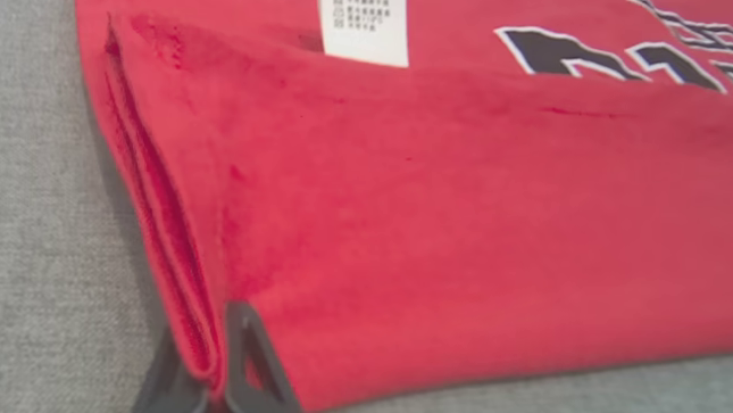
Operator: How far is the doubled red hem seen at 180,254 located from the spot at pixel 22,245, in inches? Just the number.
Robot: 1.3
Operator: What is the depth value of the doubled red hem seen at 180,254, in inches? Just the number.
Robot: 4.0
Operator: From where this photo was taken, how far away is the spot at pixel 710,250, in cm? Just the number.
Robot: 16.9
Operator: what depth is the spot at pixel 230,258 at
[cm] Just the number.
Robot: 11.0
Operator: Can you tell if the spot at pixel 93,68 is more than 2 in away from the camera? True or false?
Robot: true
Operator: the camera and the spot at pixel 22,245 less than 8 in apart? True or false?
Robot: true
